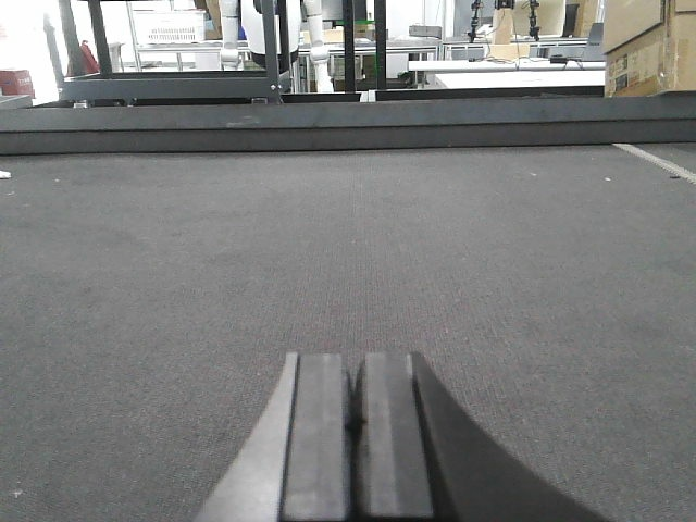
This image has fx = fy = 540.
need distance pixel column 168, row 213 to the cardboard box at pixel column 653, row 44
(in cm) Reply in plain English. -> Around 79.5 centimetres.
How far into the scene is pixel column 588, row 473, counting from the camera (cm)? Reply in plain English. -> The camera is 26.9 centimetres from pixel column 588, row 473.
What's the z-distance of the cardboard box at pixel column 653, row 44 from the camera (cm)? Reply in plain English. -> Looks like 87.2 centimetres.
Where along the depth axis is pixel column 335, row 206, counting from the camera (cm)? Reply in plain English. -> Estimated at 66.4 centimetres.
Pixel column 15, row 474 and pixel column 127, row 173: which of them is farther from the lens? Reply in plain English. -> The more distant is pixel column 127, row 173.
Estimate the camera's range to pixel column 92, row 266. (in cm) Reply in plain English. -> Its depth is about 51.7 centimetres.
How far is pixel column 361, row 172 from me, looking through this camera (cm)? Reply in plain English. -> Looks like 79.8 centimetres.
